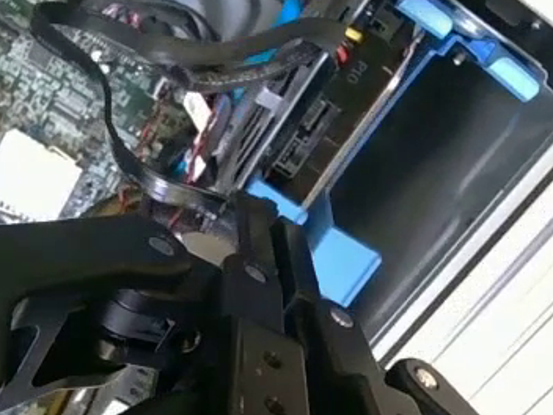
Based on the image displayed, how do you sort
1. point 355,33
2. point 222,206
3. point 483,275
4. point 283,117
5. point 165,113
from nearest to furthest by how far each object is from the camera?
point 222,206 → point 355,33 → point 283,117 → point 165,113 → point 483,275

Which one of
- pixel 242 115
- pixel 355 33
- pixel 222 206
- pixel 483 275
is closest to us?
pixel 222 206

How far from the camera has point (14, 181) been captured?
342mm

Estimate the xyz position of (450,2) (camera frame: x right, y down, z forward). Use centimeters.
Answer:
(4.9, -5.8, 18.5)

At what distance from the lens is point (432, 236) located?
0.224 metres

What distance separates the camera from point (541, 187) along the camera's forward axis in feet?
0.629

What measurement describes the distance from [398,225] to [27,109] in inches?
8.21

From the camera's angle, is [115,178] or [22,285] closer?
[22,285]

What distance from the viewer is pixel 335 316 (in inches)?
4.85

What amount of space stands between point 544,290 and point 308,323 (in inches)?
11.76

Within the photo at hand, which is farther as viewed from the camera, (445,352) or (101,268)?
(445,352)

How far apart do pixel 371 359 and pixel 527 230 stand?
28.3 centimetres

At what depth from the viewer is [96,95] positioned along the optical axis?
0.330m

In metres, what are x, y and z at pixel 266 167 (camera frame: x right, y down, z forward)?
(-0.004, -0.013, 0.208)

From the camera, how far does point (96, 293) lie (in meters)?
0.097

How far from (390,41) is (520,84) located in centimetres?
4.0

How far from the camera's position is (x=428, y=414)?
0.359 feet

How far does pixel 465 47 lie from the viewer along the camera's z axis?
216 mm

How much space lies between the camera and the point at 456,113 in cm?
27.0

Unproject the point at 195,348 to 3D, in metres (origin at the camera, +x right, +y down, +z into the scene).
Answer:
(-0.014, 0.024, 0.106)

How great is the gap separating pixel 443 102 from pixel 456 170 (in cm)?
5.7

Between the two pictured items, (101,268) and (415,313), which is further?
(415,313)
